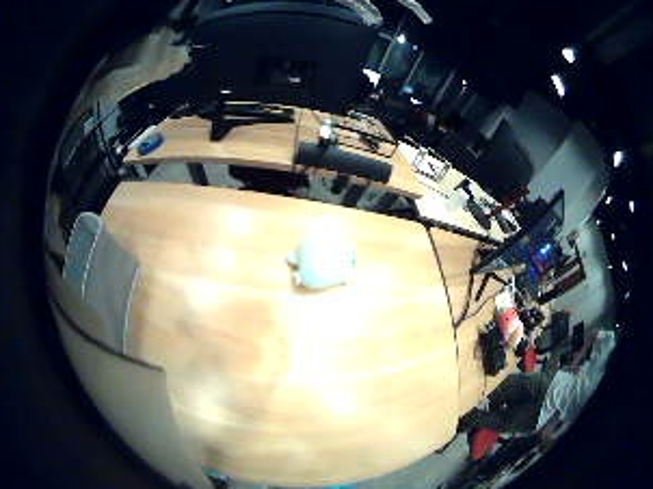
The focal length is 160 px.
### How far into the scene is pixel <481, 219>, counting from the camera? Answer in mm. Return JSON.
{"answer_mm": 762}

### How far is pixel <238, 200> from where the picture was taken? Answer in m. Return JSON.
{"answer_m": 0.407}

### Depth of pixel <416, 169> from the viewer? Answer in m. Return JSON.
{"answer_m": 0.802}

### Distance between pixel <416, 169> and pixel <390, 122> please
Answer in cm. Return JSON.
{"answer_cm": 188.7}

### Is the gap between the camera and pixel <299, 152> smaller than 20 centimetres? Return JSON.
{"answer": false}

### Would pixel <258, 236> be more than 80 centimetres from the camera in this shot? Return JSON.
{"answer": false}

